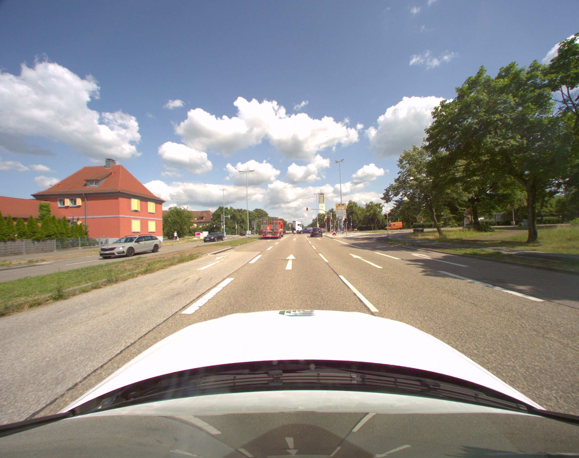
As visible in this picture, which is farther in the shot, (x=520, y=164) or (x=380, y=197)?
(x=380, y=197)

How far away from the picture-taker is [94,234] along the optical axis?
84.7 feet

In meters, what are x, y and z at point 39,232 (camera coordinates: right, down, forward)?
(-22.15, 0.45, 18.87)

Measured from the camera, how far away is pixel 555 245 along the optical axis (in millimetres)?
11494

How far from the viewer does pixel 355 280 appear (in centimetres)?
647

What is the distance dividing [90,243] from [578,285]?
34.9 metres

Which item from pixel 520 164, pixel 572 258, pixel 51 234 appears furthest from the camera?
pixel 51 234

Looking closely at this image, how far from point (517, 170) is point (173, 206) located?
161ft

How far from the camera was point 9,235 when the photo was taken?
17091mm

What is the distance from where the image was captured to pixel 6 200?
72.7 ft

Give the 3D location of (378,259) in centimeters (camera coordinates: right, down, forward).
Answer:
(405, 149, 1028)

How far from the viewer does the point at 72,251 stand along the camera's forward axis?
20299 mm

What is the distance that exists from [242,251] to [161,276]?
7.73 m

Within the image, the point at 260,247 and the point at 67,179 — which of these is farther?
the point at 67,179

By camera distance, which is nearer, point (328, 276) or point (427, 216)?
point (328, 276)

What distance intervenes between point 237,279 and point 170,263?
4.67 m

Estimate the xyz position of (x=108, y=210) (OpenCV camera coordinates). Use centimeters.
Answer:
(-2198, -196, 2576)

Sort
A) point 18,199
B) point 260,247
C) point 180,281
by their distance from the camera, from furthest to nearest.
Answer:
1. point 18,199
2. point 260,247
3. point 180,281

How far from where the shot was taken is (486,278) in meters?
6.32

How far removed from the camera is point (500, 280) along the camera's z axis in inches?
239

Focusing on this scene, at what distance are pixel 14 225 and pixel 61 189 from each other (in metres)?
12.5

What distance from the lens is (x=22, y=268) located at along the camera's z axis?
11.4 m

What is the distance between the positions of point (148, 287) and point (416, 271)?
27.1 feet
